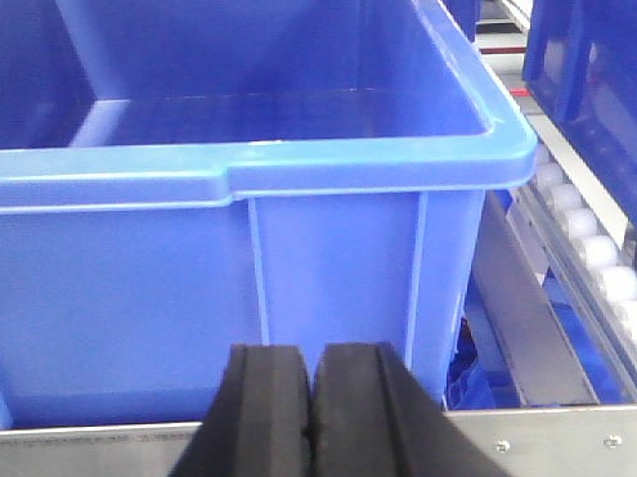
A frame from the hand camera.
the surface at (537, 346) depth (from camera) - 36.3 cm
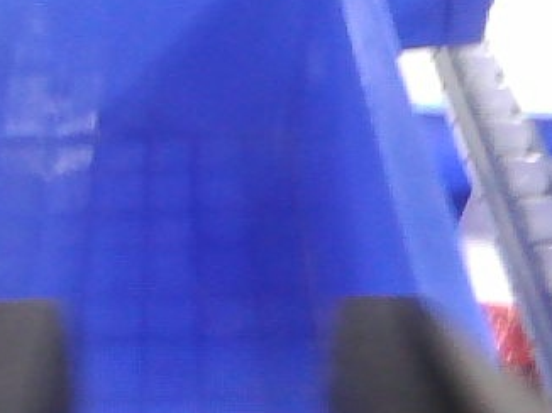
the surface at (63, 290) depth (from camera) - 46.8 cm
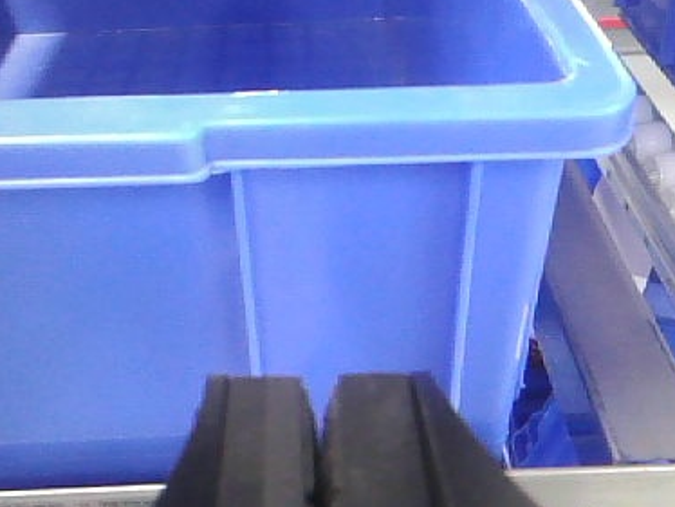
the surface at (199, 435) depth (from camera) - 9.9 cm
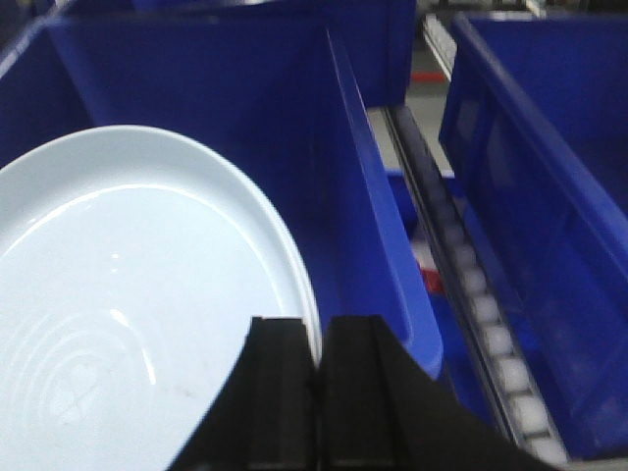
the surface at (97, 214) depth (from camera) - 17.7 cm
